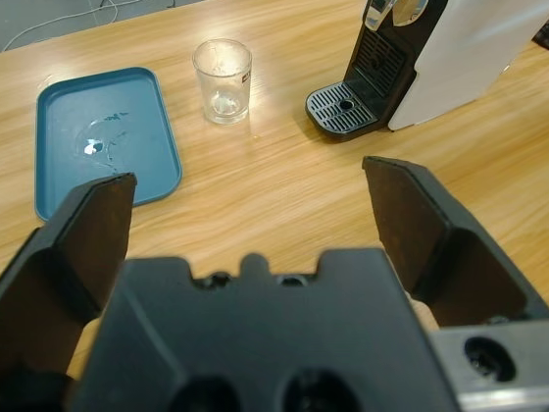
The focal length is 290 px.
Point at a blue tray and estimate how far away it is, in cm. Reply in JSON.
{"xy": [102, 142], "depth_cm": 39.1}
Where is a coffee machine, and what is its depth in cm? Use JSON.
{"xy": [456, 30], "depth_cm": 27.8}
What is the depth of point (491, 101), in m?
0.44
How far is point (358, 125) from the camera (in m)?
0.38
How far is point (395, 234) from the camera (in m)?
0.09
